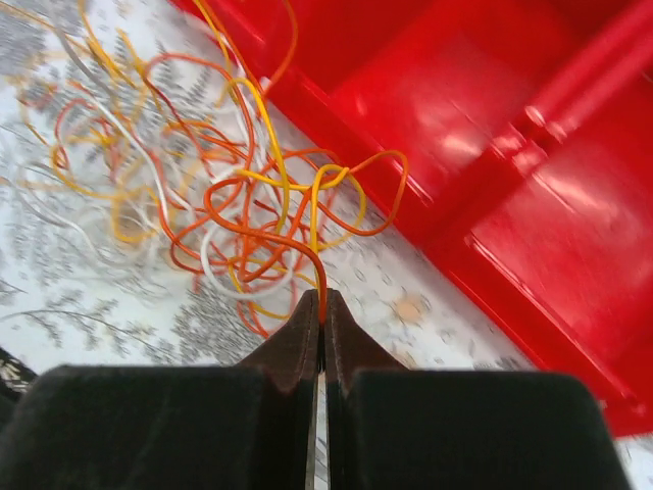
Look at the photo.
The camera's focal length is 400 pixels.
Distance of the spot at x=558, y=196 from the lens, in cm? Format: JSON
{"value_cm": 22.3}
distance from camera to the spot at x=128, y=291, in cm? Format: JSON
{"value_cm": 25.2}
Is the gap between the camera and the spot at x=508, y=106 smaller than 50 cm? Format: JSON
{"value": true}
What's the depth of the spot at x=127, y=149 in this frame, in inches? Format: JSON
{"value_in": 10.5}
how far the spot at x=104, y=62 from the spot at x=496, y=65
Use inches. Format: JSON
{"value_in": 10.4}
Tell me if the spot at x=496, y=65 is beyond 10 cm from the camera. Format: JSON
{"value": true}
